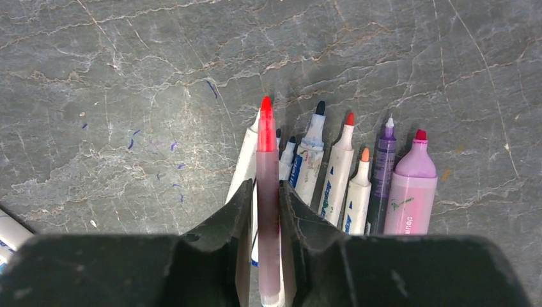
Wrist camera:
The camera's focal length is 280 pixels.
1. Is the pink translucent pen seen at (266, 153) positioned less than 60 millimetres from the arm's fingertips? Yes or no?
Yes.
